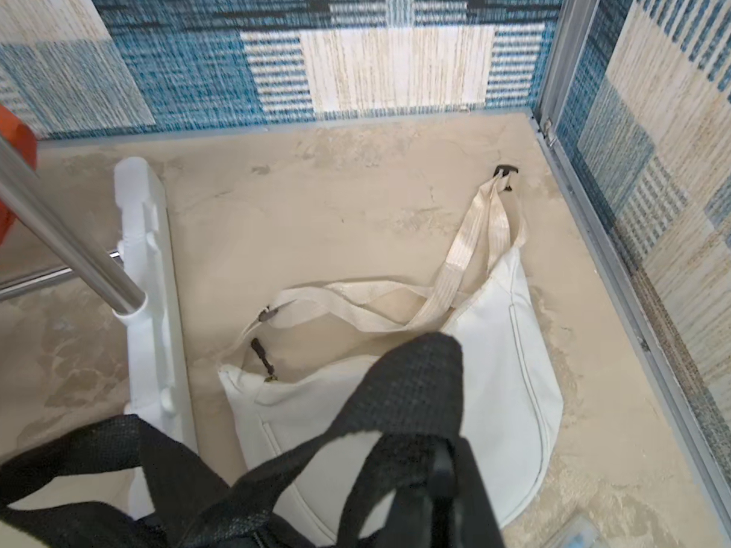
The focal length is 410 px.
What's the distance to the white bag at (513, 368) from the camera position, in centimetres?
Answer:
35.8 centimetres
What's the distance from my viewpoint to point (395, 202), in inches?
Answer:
19.3 inches
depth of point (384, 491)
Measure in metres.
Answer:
0.088 metres
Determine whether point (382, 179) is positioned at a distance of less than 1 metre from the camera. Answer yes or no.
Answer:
yes
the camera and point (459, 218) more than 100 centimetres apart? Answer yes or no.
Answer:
no
